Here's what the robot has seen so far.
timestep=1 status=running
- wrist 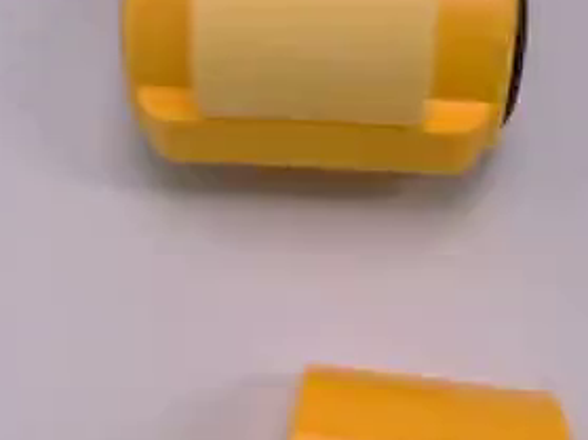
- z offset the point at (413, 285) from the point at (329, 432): 0.035 metres
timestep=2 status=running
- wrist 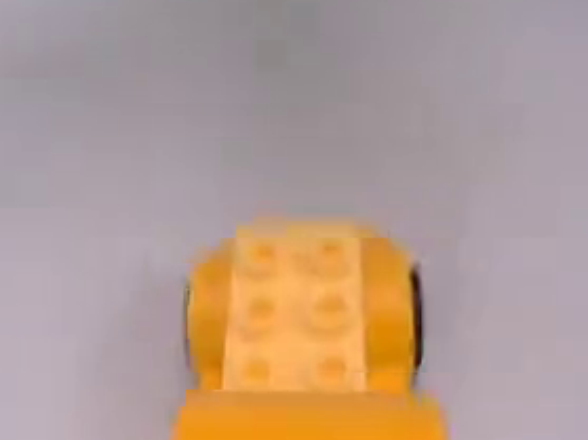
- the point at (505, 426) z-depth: 0.207 metres
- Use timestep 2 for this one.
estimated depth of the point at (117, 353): 0.231 metres
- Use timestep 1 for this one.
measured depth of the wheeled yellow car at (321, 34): 0.111 metres
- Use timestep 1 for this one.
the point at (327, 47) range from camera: 0.112 metres
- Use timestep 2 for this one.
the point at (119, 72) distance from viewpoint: 0.307 metres
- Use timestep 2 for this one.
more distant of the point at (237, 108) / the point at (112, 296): the point at (237, 108)
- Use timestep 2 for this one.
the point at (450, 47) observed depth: 0.301 metres
